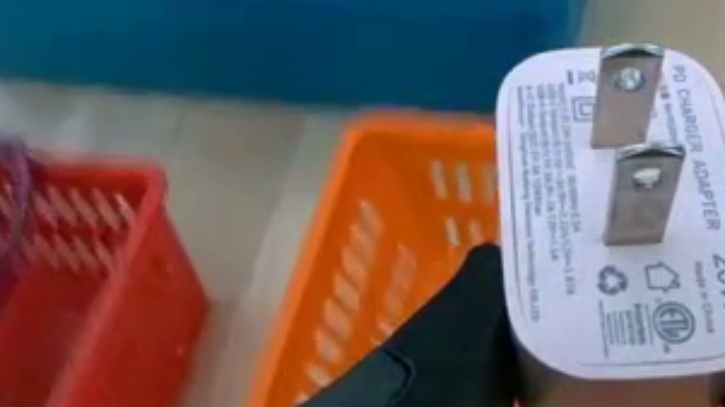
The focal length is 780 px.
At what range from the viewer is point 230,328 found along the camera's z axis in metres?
0.248

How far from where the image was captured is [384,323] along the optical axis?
21.4cm

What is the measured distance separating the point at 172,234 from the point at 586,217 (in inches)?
6.13

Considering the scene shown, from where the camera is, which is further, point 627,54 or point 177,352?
point 177,352

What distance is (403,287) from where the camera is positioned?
22.3 centimetres

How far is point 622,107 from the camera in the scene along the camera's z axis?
3.24 inches

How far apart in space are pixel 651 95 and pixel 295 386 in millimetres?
120

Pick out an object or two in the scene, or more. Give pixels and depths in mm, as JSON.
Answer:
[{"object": "white wall-plug adapter", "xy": [639, 242], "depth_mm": 78}]

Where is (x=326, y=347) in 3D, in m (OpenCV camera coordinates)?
(-0.007, 0.033, 0.190)

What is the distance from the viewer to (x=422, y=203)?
0.697ft

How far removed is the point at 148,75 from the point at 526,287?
0.235 metres

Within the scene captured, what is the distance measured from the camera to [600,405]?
79 millimetres

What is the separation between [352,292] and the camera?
199 mm

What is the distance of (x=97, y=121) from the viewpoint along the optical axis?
30.5 centimetres

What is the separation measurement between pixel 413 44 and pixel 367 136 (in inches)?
1.57

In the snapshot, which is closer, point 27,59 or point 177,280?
point 177,280

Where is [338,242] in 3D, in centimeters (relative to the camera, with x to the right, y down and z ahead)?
(-0.5, 0.9, 19.2)

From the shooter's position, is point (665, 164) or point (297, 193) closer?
point (665, 164)
